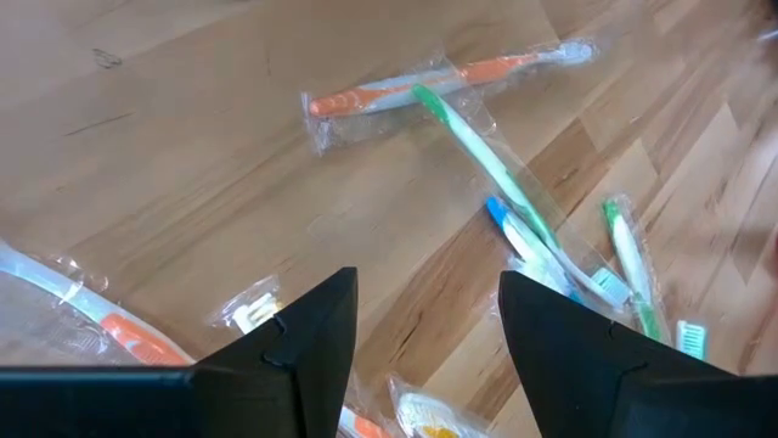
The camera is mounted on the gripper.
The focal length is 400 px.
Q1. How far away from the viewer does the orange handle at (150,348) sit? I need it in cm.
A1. 13.1 cm

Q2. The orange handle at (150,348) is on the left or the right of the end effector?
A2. Left

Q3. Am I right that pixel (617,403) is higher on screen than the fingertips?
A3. No

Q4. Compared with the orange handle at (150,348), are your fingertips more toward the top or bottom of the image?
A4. Top

